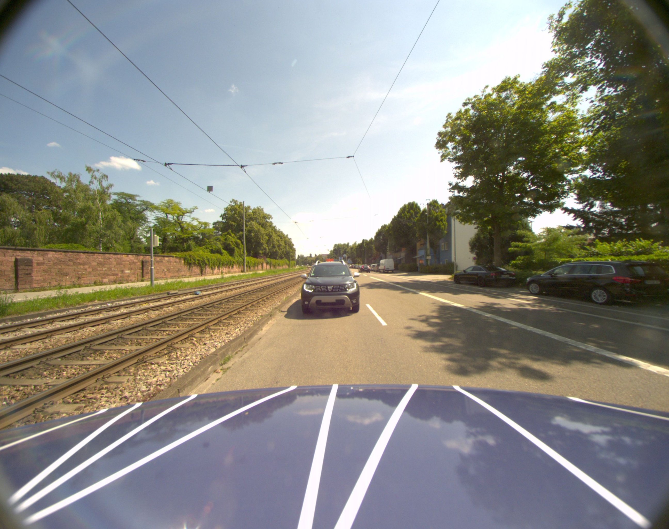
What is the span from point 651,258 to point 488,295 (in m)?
11.8

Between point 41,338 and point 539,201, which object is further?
point 539,201

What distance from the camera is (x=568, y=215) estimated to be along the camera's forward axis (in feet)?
90.1

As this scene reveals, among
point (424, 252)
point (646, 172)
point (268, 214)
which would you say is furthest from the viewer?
point (268, 214)

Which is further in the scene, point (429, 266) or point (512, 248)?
point (429, 266)

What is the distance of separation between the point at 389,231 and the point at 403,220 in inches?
470

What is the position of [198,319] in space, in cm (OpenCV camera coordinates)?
(-433, 165, 741)

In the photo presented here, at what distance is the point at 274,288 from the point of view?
16.5 m

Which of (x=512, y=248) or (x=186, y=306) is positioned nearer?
(x=186, y=306)

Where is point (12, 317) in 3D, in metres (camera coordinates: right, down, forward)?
(-8.96, 1.40, 6.50)

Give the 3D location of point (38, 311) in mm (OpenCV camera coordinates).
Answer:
(-8990, 1331, 7098)

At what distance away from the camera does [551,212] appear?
17.3 m

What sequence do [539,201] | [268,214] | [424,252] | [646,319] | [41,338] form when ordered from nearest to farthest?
[41,338] → [646,319] → [539,201] → [424,252] → [268,214]

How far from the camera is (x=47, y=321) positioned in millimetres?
6906

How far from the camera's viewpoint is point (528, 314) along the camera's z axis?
7354 millimetres

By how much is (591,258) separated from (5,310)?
3046cm

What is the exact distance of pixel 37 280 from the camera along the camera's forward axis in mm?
11432

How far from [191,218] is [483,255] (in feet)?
151

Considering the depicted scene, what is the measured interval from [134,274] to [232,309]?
1323 cm

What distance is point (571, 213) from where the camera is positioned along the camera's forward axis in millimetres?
27264

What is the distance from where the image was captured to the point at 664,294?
25.9 ft

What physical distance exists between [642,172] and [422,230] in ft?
91.9

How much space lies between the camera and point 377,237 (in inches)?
2637
